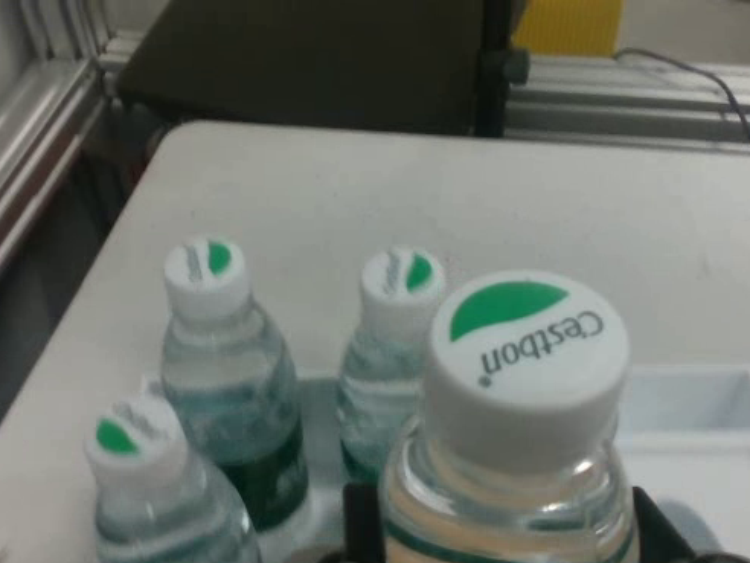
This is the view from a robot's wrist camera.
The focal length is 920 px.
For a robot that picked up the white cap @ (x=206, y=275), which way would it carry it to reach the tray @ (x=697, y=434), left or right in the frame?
right
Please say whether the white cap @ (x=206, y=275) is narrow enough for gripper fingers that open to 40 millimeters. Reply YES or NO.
YES
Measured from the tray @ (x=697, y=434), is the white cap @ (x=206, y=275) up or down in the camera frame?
up
